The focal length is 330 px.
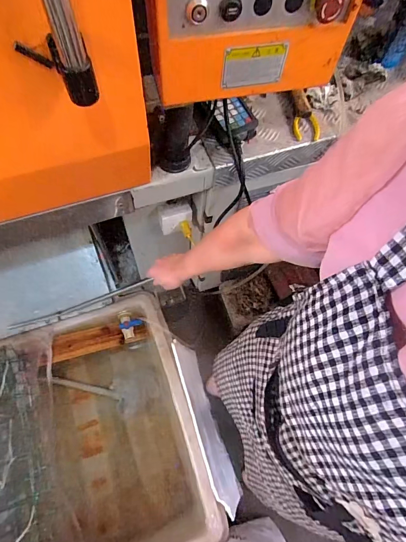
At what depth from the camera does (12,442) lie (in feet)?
3.314

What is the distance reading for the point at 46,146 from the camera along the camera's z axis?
18.39 inches

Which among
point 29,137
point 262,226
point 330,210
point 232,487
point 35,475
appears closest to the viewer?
point 330,210

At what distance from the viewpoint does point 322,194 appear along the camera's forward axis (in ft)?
0.909

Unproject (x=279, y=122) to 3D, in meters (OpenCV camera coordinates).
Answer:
(0.174, -0.337, 0.751)

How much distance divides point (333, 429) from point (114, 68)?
18.13 inches

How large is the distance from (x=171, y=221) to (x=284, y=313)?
481 mm

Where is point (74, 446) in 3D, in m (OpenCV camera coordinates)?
(-0.449, 0.611, 1.151)

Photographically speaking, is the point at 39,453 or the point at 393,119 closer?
the point at 393,119

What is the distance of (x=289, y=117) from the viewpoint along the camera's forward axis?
0.752 meters

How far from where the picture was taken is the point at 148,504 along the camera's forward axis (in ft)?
3.639

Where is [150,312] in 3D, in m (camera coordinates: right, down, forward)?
(-0.189, 0.149, 1.196)

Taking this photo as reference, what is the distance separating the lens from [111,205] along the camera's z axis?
2.280 feet

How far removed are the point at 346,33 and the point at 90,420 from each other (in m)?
1.294

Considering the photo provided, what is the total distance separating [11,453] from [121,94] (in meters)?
1.078

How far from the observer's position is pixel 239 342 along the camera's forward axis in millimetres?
671

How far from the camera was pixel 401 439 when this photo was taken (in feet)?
0.709

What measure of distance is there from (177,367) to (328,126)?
0.818m

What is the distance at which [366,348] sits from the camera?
0.782 ft

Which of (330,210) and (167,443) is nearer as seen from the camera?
(330,210)

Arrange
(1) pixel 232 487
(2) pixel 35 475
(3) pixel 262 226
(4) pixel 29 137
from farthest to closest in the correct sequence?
1. (1) pixel 232 487
2. (2) pixel 35 475
3. (4) pixel 29 137
4. (3) pixel 262 226

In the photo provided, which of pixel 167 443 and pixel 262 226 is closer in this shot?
pixel 262 226

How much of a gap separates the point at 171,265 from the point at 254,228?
27.8cm
